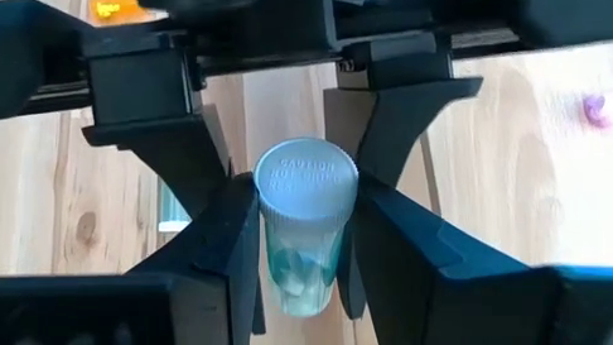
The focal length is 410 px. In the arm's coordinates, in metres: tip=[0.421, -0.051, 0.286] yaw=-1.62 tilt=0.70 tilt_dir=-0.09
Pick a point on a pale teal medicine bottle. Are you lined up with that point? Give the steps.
Pale teal medicine bottle: at (300, 252)
Spot straight below the gripper: (307, 188)
Offset right in the picture ≈ -0.002 m
Offset up in the picture ≈ -0.016 m
Picture right, in the arm's axes = (cos(yaw), sin(yaw)) = (cos(-1.62), sin(-1.62)) = (-0.049, -0.999)
Picture up, in the arm's axes = (-sin(yaw), cos(yaw)) = (0.999, -0.049)
Move = offset right · picture right + offset up · picture up = -0.002 · (-0.049, -0.999) + (-0.016) · (0.999, -0.049) = (-0.016, 0.003) m
Target = tip + move = (0.421, -0.051) + (-0.016, 0.003) = (0.405, -0.048) m
Length of the move = √((-0.016)² + 0.003²) = 0.016 m
Lined up (within 0.02 m)? 0.016 < 0.02, so yes
